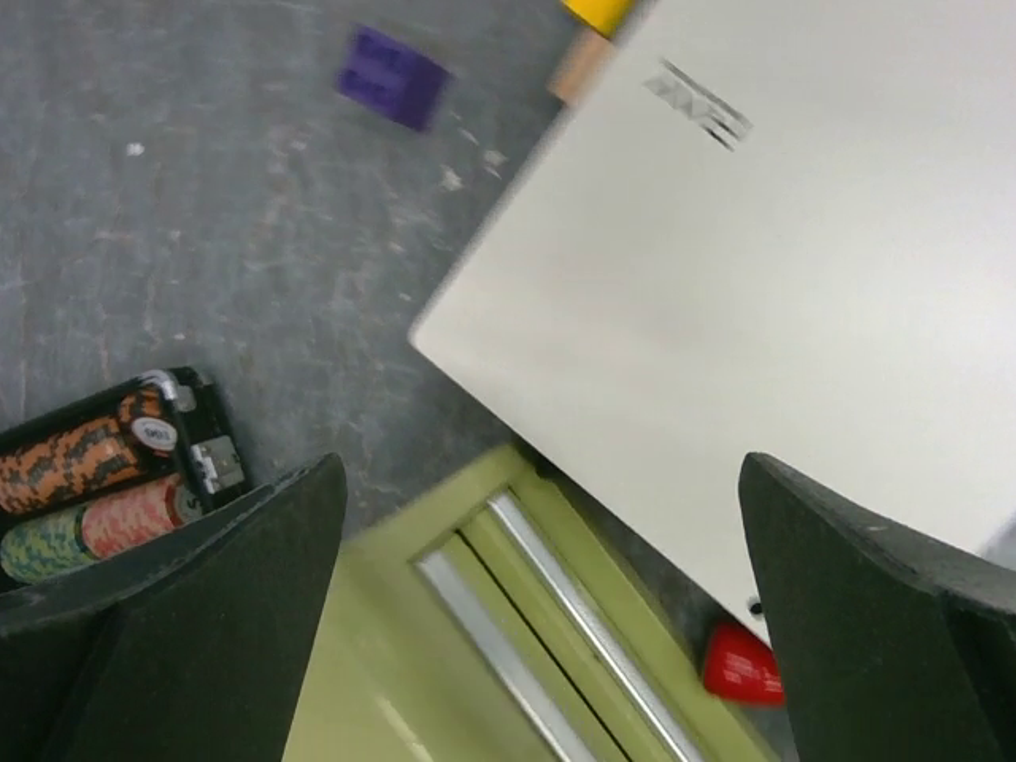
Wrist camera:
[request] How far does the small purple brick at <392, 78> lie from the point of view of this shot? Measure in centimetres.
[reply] Roughly 30.5 centimetres.
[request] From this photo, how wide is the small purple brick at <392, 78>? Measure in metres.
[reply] Roughly 0.031 metres.
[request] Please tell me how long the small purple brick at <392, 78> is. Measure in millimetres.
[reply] It's 44 millimetres long.
